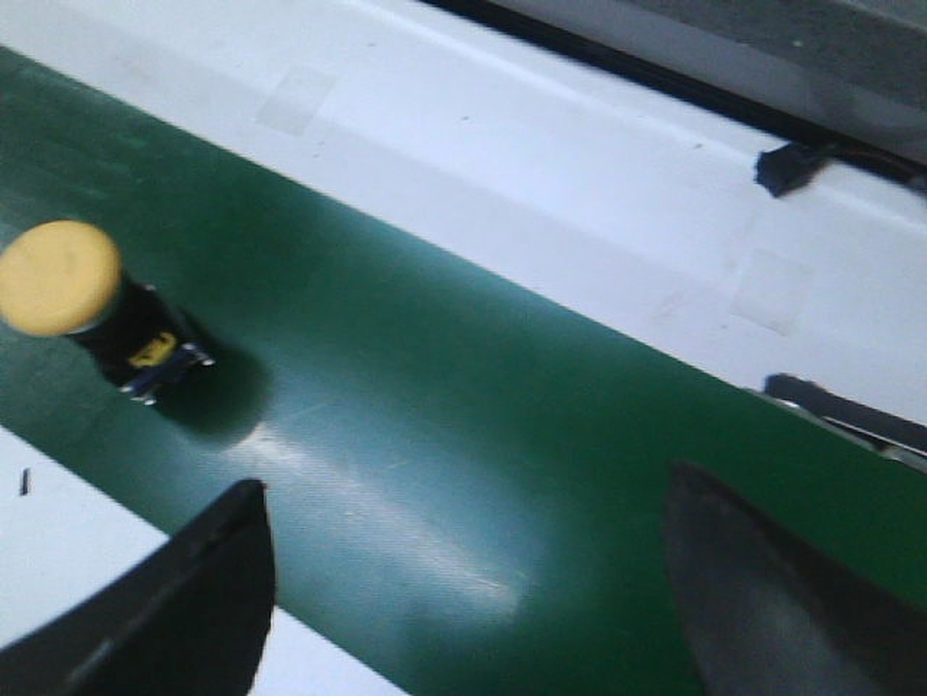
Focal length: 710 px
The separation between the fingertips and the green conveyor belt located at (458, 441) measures 14.3 cm.
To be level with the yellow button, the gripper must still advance 10.5 cm.
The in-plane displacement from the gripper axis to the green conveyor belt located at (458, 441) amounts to 0.3 cm to the left and 5.8 cm down.
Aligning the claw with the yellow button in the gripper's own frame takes 11.8 cm to the left and 1.5 cm up.
